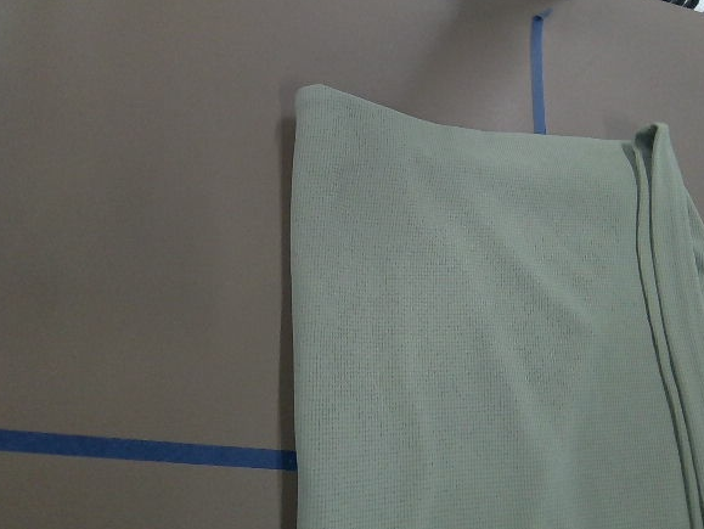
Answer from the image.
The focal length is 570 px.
**Question:** Is point <427, 342> farther from the camera than point <702, 179>?
**Answer:** No.

**Question:** From this vantage point, how far off is point <174, 287> (centimetres)? Digits only.
**Answer:** 31.6

**Question:** From the camera, how far is point <136, 220> (centimetres)? Digits only.
**Answer:** 32.1

**Question:** What's the length of the vector from point <123, 476> to point <702, 179> (centimetres)? Digits only.
**Answer:** 46.0

**Question:** Give an estimate of the distance between point <427, 342> and point <136, 220>. I need it in centimetres. Digits only.
**Answer:** 18.5

**Question:** Is point <262, 376> at less than 60 cm from the camera?
**Answer:** Yes.

**Question:** How far back from the lens is point <31, 207> (centimetres)? Digits only.
**Answer:** 30.8

